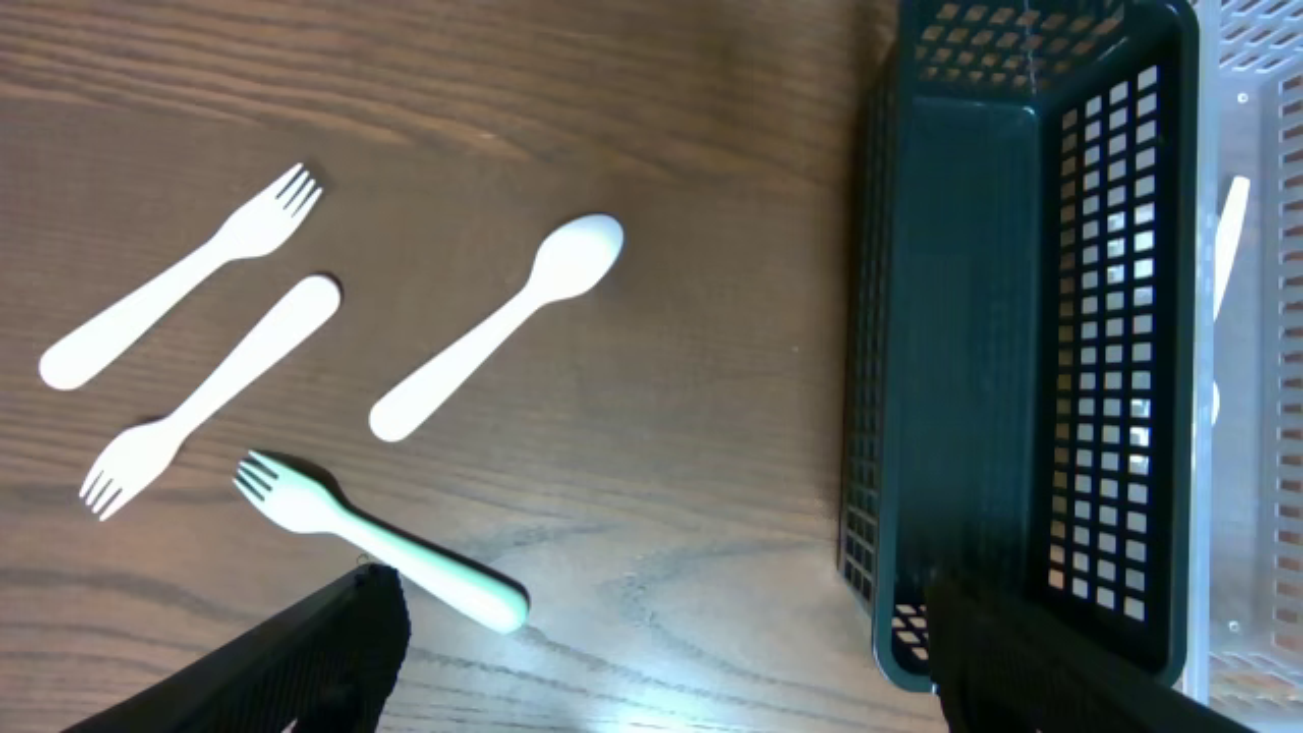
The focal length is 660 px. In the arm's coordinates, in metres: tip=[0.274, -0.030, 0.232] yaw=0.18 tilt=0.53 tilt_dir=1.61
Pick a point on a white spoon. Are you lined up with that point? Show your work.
White spoon: pixel (577, 255)
Where the gripper would land: (615, 464)
Gap right in the picture ≈ -0.022 m
Gap up in the picture ≈ 0.105 m
Picture right, in the arm's axes = (cos(yaw), sin(yaw)) = (cos(0.18), sin(0.18)) = (0.984, 0.179)
Picture up, in the arm's axes = (-sin(yaw), cos(yaw)) = (-0.179, 0.984)
Move = gap right * picture right + gap up * picture up = -0.022 * (0.984, 0.179) + 0.105 * (-0.179, 0.984) = (-0.040, 0.099) m
New position = tip + move = (0.274, -0.030) + (-0.040, 0.099) = (0.234, 0.069) m
Distance to move = sqrt((-0.040)^2 + 0.099^2) = 0.107 m
Lined up (within 0.02 m)? 0.107 >= 0.02, so no
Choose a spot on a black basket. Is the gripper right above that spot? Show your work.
Black basket: pixel (1021, 393)
Where the gripper would land: (615, 464)
Gap right in the picture ≈ 0.213 m
Gap up in the picture ≈ 0.037 m
Picture right, in the arm's axes = (cos(yaw), sin(yaw)) = (cos(0.18), sin(0.18)) = (0.984, 0.179)
Picture up, in the arm's axes = (-sin(yaw), cos(yaw)) = (-0.179, 0.984)
Move = gap right * picture right + gap up * picture up = 0.213 * (0.984, 0.179) + 0.037 * (-0.179, 0.984) = (0.203, 0.075) m
New position = tip + move = (0.274, -0.030) + (0.203, 0.075) = (0.477, 0.045) m
Distance to move = sqrt(0.203^2 + 0.075^2) = 0.216 m
Lined up (within 0.02 m)? 0.216 >= 0.02, so no
